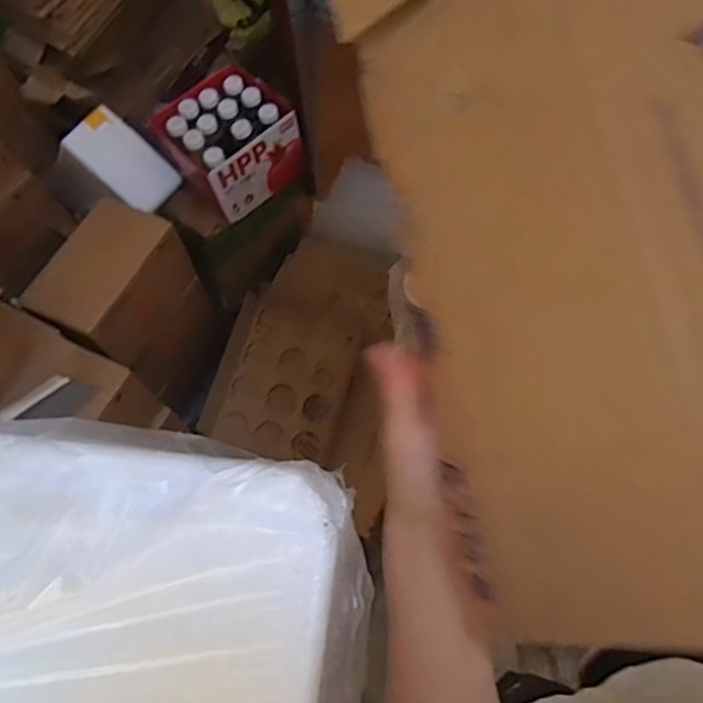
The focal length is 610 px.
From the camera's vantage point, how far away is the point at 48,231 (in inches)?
51.82

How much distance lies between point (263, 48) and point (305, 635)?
1.88 m

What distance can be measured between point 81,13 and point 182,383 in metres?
0.80

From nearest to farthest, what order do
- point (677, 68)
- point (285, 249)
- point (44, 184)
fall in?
point (677, 68) < point (44, 184) < point (285, 249)

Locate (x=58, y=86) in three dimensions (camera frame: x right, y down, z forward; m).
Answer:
(-0.612, -0.553, 1.283)

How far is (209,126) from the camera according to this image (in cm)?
124.8

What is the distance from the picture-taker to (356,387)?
1.44 m

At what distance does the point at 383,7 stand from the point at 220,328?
120.9cm

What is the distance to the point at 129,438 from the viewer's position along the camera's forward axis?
0.28 metres

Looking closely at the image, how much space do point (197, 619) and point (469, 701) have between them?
0.20 meters

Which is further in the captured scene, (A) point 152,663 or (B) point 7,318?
(B) point 7,318

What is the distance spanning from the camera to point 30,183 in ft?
4.17

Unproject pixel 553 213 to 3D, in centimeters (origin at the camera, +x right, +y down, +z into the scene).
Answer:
(10.2, -7.0, 31.1)

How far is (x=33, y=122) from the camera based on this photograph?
1379 mm

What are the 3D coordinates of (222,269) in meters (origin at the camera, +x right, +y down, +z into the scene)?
(-0.321, -0.204, 1.534)

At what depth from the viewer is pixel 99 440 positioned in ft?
0.91

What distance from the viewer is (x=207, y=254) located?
1492mm

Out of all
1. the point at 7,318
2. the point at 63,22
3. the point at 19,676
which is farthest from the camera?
the point at 63,22

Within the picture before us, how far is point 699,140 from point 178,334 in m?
1.34

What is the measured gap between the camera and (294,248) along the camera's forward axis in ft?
5.32

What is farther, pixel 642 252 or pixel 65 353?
pixel 65 353

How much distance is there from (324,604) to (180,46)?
5.676 ft

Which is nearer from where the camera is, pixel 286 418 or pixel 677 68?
pixel 677 68
